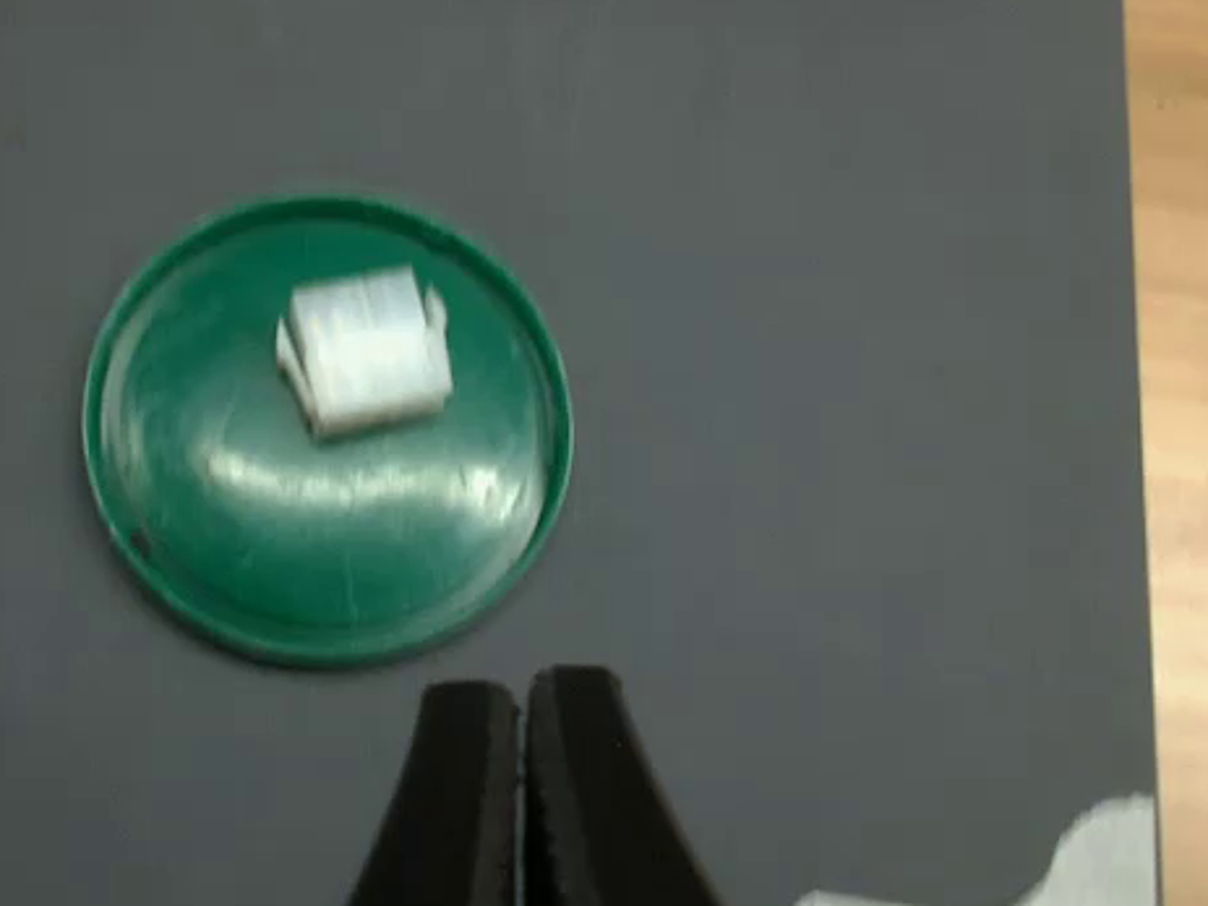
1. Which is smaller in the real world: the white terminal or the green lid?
white terminal
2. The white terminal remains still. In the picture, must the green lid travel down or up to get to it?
up
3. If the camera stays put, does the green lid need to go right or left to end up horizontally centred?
right
